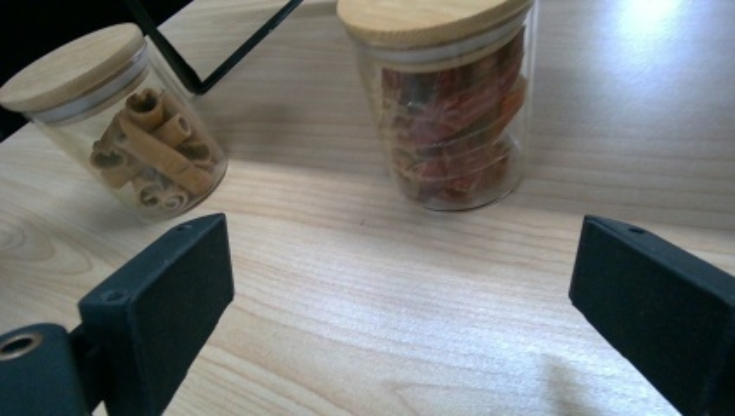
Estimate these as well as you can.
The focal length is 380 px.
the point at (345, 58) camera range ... 0.268 metres
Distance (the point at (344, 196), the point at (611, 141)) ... 0.118 metres
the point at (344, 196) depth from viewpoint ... 0.179 metres
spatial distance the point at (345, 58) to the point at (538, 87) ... 0.136 metres
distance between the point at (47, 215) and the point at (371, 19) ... 0.247 metres
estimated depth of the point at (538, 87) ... 0.191 metres
